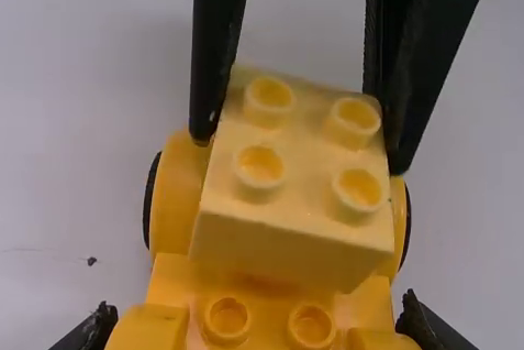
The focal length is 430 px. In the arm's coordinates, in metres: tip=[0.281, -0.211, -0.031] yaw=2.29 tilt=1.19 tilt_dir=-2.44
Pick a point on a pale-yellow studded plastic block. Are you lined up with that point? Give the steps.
Pale-yellow studded plastic block: pixel (296, 209)
Where the gripper would land if lowered straight down: (247, 330)
Error right in the picture ≈ 0.007 m
Error up in the picture ≈ 0.008 m
Picture right, in the arm's axes = (cos(yaw), sin(yaw)) = (cos(2.29), sin(2.29)) = (-0.659, 0.752)
Picture up, in the arm's axes = (-sin(yaw), cos(yaw)) = (-0.752, -0.659)
Move = error right · picture right + error up · picture up = 0.007 · (-0.659, 0.752) + 0.008 · (-0.752, -0.659) = (-0.011, 0.000) m
Target = tip + move = (0.281, -0.211) + (-0.011, 0.000) = (0.270, -0.211) m
Distance to move = √((-0.011)² + 0.000²) = 0.011 m
Lined up (within 0.02 m)? 0.011 < 0.02, so yes
